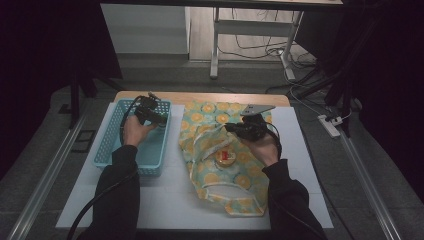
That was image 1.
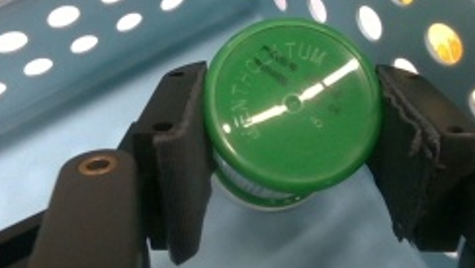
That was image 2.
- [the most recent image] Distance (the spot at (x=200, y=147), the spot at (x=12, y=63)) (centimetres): 6.7
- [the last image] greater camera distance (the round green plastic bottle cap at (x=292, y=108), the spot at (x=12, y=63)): spot at (x=12, y=63)
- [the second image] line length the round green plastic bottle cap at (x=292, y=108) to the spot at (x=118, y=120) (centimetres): 8.0
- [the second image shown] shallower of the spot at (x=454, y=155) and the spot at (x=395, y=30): spot at (x=454, y=155)
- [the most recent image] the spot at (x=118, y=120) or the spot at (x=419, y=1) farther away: spot at (x=118, y=120)
